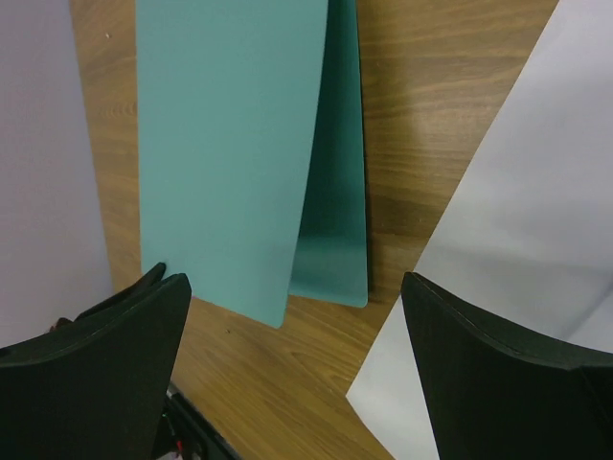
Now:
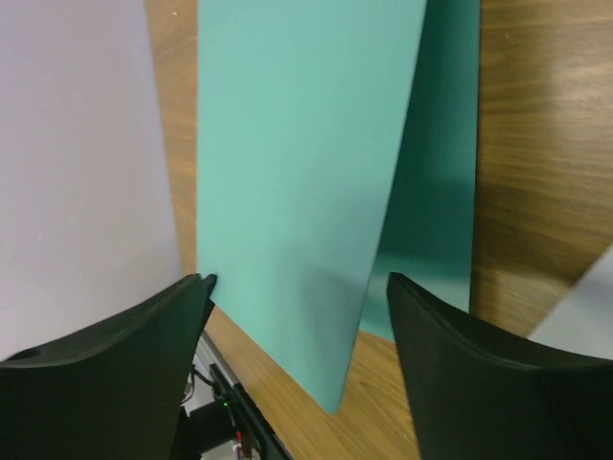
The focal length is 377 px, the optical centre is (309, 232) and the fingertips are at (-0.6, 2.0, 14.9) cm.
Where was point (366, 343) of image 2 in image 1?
[295, 316]
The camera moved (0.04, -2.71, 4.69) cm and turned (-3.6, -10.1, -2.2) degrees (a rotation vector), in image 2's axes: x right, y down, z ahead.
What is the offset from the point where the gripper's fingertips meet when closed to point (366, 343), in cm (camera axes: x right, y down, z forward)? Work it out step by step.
Same point in image 1: (295, 316)
Lens distortion: small
Without the rotation = (295, 316) rotated by (3.6, 10.1, 2.2) degrees = (359, 293)
Shift in y = 293 - 343 = -50 px
Pixels from centre = 293 - 232 = 61 px
Depth = (focal length * move down - pixels from centre * move ahead) / shift = (377 * (-2.71) - 61 * 4.69) / (-50) = (-1021.67 - 286.09) / (-50) = -1307.76 / (-50) = 26.2 cm
Right of the camera = (x - centre x) * depth / focal length = (366 - 309) * 26.2 / 377 = 4.0 cm
Down from the camera = (y - centre y) * depth / focal length = (343 - 232) * 26.2 / 377 = 7.7 cm
From the fingertips = (right, down, depth) - fingertips = (4.0, 7.7, 26.2) - (-0.6, 2.0, 14.9) = (4.6, 5.7, 11.3) cm
Would closing now pinch that exact spot? no
